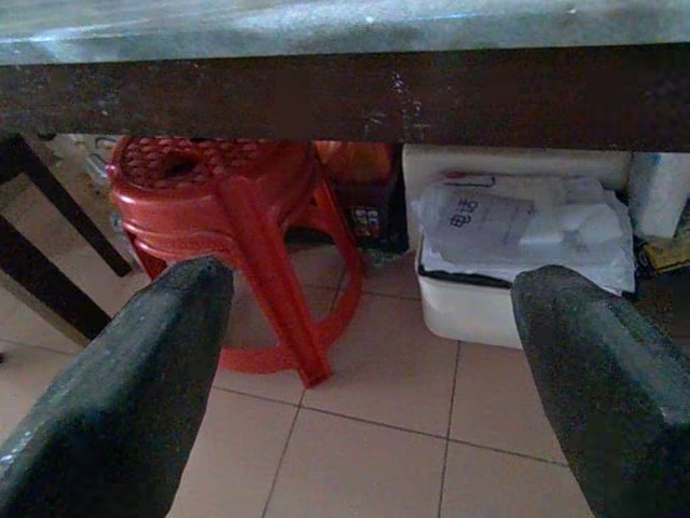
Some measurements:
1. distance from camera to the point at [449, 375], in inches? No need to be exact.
33 in
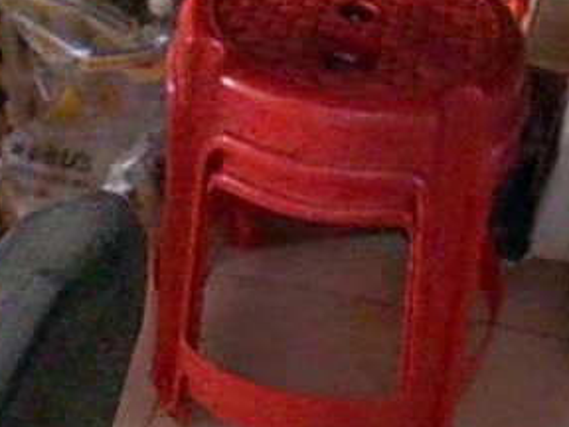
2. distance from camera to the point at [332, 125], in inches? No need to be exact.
23 in
